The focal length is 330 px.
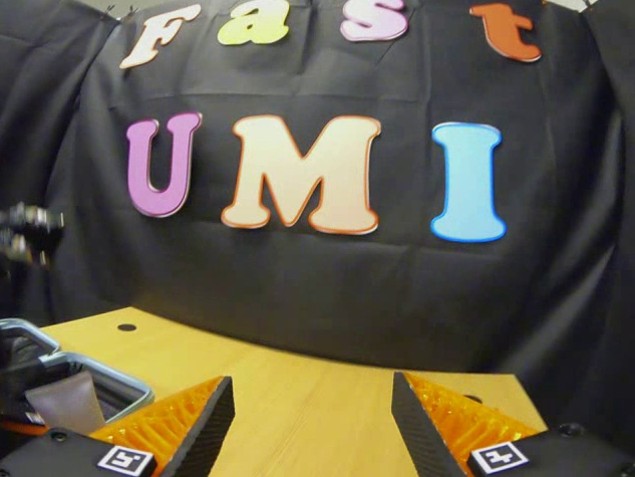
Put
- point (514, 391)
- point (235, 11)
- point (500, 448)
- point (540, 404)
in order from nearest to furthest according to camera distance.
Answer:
point (500, 448) → point (514, 391) → point (540, 404) → point (235, 11)

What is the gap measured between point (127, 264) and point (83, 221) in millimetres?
270

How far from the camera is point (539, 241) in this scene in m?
0.67

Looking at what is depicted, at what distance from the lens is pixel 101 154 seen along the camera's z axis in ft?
2.78

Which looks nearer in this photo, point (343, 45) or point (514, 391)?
point (514, 391)

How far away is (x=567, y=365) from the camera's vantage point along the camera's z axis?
2.201 feet

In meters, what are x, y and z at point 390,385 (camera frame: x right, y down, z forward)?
(0.168, 0.380, 0.647)

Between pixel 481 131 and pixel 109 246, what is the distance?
1.15 m

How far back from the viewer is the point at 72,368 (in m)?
0.42

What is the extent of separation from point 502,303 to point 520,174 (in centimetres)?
37.5

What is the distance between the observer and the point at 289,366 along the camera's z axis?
0.71m

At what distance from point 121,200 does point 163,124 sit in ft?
0.95

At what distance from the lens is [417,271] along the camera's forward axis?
2.379 ft

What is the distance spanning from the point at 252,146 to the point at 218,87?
25.1 centimetres

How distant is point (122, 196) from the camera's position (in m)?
0.84

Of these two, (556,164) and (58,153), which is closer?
(556,164)

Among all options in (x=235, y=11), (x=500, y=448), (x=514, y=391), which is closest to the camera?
(x=500, y=448)

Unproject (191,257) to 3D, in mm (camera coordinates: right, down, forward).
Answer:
(-342, 59, 815)

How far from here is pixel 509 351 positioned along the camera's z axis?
71.7 centimetres

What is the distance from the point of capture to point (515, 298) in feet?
2.26

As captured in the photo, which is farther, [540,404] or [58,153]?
[58,153]

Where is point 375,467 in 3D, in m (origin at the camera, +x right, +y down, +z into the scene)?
(0.090, 0.400, 0.367)

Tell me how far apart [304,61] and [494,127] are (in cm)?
55.7
